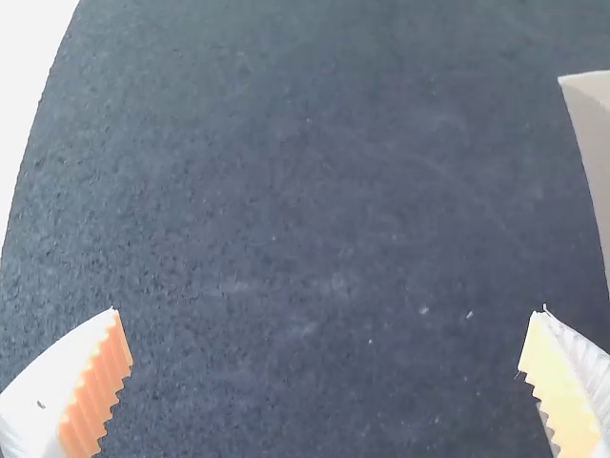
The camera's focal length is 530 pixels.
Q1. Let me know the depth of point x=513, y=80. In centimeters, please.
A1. 37.4 cm from the camera.

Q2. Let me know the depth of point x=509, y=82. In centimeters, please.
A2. 37.2 cm from the camera.

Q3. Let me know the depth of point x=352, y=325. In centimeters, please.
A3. 29.3 cm from the camera.

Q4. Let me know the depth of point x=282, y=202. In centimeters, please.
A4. 32.5 cm from the camera.

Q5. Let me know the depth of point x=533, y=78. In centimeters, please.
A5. 37.6 cm from the camera.

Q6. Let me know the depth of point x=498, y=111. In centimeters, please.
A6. 35.9 cm from the camera.

